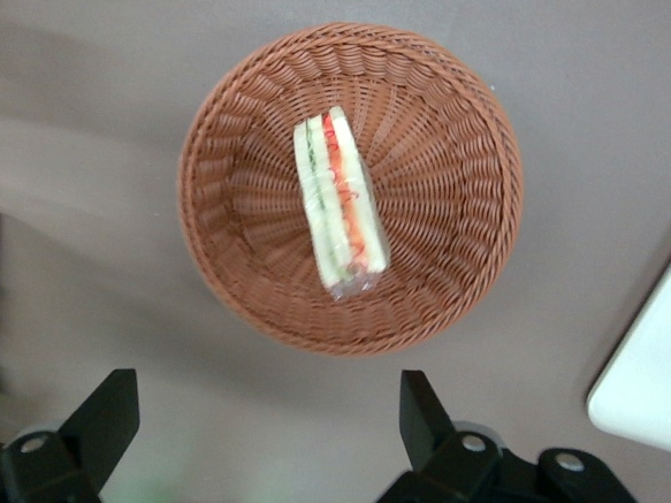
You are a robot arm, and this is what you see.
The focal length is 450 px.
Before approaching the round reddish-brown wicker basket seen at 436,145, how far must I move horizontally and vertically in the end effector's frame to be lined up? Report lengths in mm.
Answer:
Move 130 mm to the right and 90 mm up.
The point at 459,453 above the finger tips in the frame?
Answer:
No.
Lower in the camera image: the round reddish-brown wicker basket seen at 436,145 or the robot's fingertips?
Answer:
In the camera image, the robot's fingertips appear lower than the round reddish-brown wicker basket seen at 436,145.
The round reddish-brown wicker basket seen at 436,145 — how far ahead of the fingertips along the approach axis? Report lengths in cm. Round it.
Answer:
25 cm.
